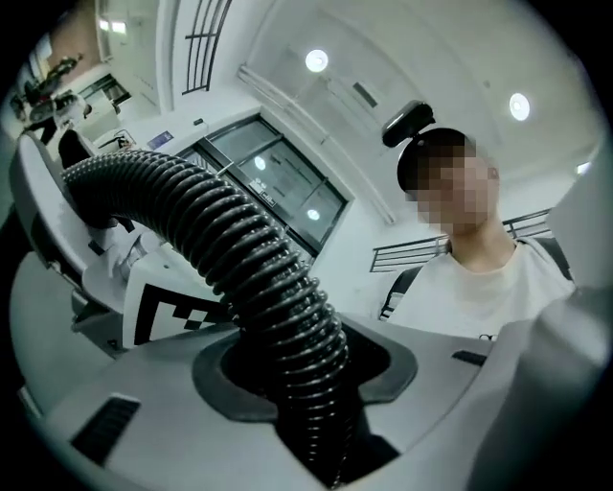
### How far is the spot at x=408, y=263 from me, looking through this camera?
2.967 metres

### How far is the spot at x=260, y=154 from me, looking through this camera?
3.199 metres

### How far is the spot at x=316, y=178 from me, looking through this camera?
3.937 metres

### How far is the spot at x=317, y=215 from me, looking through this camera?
3.764 metres

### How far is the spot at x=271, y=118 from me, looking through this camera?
3.187 metres

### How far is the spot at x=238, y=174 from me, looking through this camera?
2.681 metres

